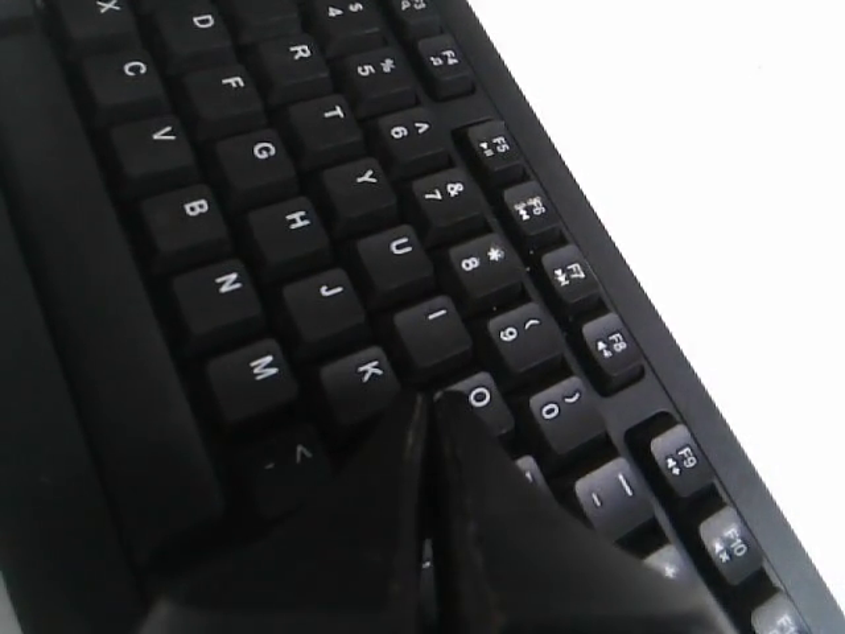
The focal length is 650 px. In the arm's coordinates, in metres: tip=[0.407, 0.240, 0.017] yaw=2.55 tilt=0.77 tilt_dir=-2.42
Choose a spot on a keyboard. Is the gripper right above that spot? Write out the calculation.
Keyboard: pixel (292, 211)
Where the gripper would land: (415, 479)
Gap right in the image ≈ -0.028 m
Gap up in the image ≈ 0.057 m
Image right, in the arm's axes = (cos(yaw), sin(yaw)) = (cos(2.55), sin(2.55)) = (-0.830, 0.558)
Image up, in the arm's axes = (-sin(yaw), cos(yaw)) = (-0.558, -0.830)
Move = gap right * image right + gap up * image up = -0.028 * (-0.830, 0.558) + 0.057 * (-0.558, -0.830) = (-0.009, -0.063) m
Target = tip + move = (0.407, 0.240) + (-0.009, -0.063) = (0.398, 0.177) m
Distance to move = sqrt((-0.009)^2 + (-0.063)^2) = 0.064 m
Lined up (within 0.02 m)? 0.064 >= 0.02, so no
